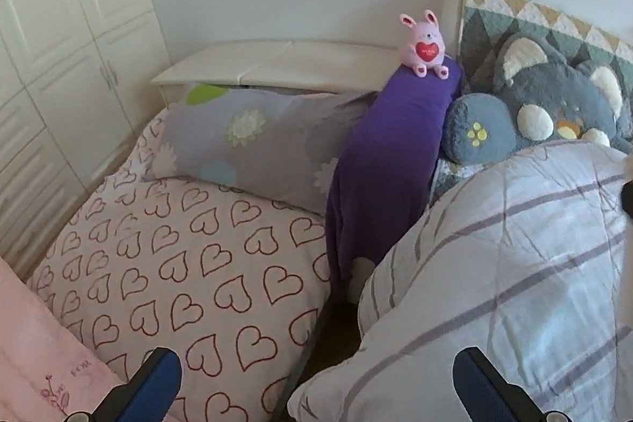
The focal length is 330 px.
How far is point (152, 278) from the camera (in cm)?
74.5
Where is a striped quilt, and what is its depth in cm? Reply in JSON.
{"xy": [511, 267], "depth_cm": 19.3}
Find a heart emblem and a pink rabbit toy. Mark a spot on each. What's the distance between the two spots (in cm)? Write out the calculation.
Heart emblem: at (255, 349), depth ≈ 62.3 cm
Pink rabbit toy: at (424, 49), depth ≈ 62.0 cm
Difference across the image ≈ 75.0 cm
Depth difference = 62.3 - 62.0 = 0.3 cm
Distance = √(difference across the image² + depth difference²) = √(75.0² + 0.3²) = 75.0 cm
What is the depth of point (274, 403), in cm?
58.4
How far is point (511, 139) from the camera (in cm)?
65.7
